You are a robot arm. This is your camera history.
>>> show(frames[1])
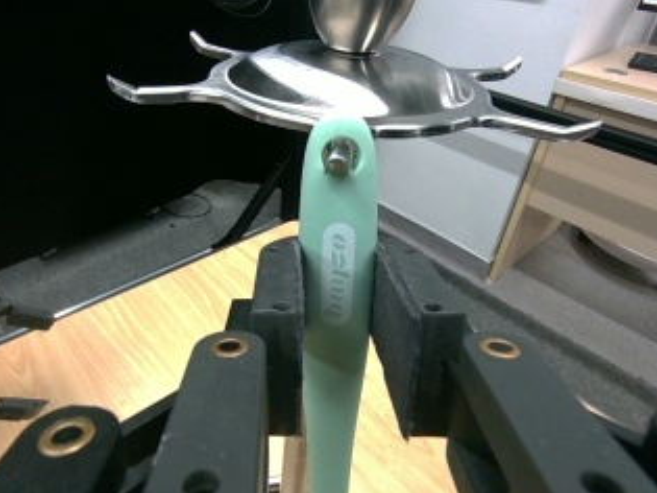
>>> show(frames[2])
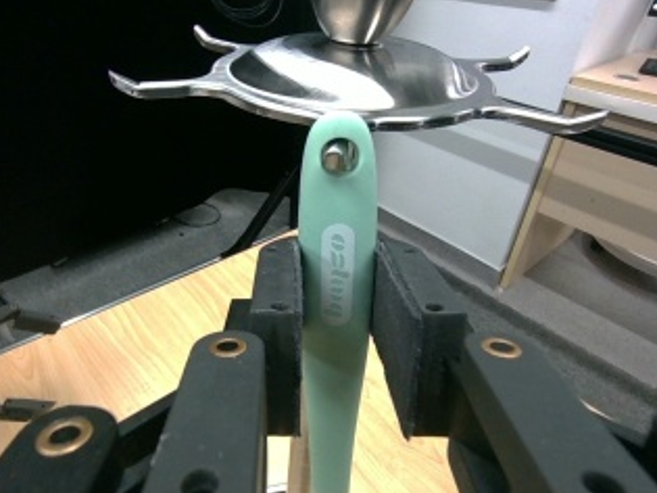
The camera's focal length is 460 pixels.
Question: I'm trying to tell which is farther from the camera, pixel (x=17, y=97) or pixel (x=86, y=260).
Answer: Pixel (x=86, y=260)

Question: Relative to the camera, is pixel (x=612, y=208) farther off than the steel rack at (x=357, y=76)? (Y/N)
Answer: Y

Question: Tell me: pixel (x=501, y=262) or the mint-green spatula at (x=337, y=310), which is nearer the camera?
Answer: The mint-green spatula at (x=337, y=310)

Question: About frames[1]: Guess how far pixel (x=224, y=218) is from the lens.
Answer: 1.89 m

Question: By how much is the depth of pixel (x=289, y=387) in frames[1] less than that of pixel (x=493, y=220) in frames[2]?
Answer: 1.53 m

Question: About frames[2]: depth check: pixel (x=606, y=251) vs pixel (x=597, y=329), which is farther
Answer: Pixel (x=606, y=251)

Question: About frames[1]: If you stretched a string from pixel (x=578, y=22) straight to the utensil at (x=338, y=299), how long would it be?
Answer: 1.42 m

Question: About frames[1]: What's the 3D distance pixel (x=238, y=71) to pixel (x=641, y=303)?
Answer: 1.96 m

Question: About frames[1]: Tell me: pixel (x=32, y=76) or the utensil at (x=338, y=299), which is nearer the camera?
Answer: The utensil at (x=338, y=299)

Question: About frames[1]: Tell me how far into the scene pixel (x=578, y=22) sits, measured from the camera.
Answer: 1.22 m

